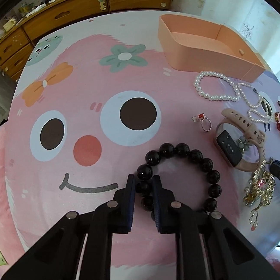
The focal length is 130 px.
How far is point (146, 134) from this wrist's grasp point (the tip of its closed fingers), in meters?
0.048

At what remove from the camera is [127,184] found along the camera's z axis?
0.104 meters

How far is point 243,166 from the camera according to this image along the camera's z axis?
0.118m

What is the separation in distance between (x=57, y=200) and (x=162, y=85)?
0.628 ft

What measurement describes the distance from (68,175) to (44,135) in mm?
66

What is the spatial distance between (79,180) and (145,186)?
7.1cm

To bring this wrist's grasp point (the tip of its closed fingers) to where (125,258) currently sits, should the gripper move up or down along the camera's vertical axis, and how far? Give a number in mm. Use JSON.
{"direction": "down", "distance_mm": 90}

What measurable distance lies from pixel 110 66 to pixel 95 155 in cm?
12.9

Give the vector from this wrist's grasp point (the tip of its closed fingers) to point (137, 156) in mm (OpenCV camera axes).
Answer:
(-4, -23, 6)

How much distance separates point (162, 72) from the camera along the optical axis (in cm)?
16.5

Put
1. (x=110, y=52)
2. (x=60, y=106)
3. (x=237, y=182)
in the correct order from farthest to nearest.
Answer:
(x=110, y=52), (x=60, y=106), (x=237, y=182)

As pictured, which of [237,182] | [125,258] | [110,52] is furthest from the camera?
[110,52]

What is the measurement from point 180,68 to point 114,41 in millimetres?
132

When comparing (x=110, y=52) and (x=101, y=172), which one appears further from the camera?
(x=110, y=52)

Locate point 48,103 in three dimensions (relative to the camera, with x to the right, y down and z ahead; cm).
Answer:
(-13.2, -5.6, 15.4)

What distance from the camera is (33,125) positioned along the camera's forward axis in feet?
0.478

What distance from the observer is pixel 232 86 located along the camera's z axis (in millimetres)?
163

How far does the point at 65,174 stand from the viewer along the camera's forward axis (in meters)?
0.129

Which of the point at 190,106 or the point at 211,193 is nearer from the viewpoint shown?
the point at 211,193

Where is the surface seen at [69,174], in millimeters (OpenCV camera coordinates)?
(-79, 38, 129)

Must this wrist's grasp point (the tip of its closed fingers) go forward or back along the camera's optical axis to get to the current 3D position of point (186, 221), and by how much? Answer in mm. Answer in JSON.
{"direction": "back", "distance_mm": 69}

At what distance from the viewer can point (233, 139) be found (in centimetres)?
14.0

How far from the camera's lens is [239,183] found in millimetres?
125

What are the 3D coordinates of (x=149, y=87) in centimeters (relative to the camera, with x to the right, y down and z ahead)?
(1.2, -6.6, 15.8)

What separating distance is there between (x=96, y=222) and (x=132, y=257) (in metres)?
0.099

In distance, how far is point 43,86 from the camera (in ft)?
0.538

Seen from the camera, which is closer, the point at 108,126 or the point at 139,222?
the point at 139,222
